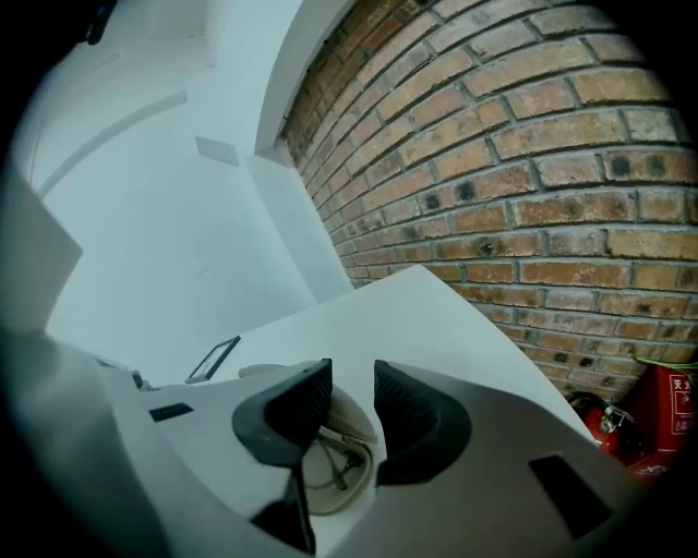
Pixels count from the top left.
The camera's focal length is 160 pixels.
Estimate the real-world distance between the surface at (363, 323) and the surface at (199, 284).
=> 0.751 meters
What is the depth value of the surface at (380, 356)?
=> 0.216 meters
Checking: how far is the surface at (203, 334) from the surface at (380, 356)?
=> 0.819 meters
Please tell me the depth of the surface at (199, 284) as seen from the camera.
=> 0.580 meters
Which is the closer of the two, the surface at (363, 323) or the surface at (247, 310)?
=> The surface at (363, 323)
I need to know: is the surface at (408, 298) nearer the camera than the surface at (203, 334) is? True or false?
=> True
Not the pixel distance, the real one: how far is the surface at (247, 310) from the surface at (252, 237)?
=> 0.344 meters
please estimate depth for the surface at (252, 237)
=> 0.693 meters
